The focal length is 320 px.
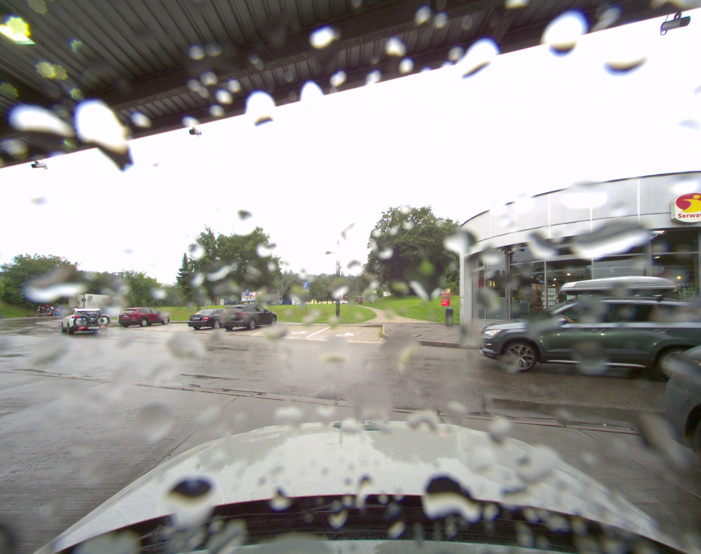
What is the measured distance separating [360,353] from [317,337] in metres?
5.95

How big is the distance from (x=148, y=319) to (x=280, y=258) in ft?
95.8

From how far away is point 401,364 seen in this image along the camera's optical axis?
7.60 meters

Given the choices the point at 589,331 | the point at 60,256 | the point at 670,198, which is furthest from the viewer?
the point at 60,256

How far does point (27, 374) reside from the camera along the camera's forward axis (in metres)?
7.12

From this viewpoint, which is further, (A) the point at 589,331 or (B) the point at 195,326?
(B) the point at 195,326

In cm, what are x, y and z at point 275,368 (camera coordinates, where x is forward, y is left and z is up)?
(758, 179, -216)

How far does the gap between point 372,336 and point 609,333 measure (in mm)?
9303

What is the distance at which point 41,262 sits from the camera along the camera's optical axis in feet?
185

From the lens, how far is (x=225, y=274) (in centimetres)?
5158

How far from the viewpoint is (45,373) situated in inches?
280

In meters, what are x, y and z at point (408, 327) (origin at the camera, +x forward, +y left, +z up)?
(17.00, -3.12, -2.66)

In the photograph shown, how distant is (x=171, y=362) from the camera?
8531 mm

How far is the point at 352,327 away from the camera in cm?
1897

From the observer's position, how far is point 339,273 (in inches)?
927

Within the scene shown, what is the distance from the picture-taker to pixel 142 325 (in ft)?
90.1

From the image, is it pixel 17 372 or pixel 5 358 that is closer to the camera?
pixel 17 372

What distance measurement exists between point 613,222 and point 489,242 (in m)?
4.43

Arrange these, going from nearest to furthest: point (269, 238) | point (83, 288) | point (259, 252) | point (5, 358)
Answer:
point (5, 358) → point (259, 252) → point (269, 238) → point (83, 288)

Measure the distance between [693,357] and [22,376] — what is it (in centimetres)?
1109

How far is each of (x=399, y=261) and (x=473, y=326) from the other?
2932 centimetres

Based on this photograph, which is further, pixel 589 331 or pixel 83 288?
pixel 83 288

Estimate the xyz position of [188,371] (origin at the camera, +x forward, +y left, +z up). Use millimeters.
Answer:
(7301, 3730, -2159)
